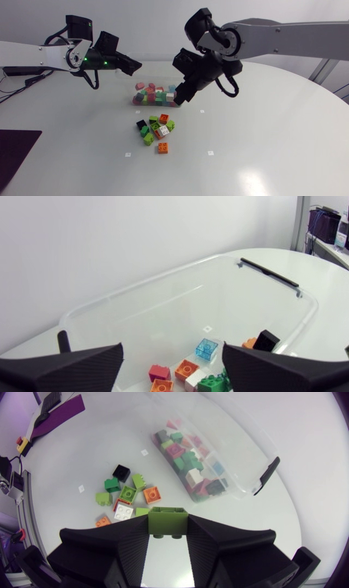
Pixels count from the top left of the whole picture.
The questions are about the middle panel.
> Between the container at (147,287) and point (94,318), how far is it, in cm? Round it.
about 8 centimetres
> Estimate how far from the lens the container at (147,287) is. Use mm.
about 250 millimetres
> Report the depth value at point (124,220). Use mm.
about 468 millimetres
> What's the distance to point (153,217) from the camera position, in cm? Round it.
about 52 centimetres
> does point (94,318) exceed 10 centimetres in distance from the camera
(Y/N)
Y
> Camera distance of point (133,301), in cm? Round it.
about 24 centimetres
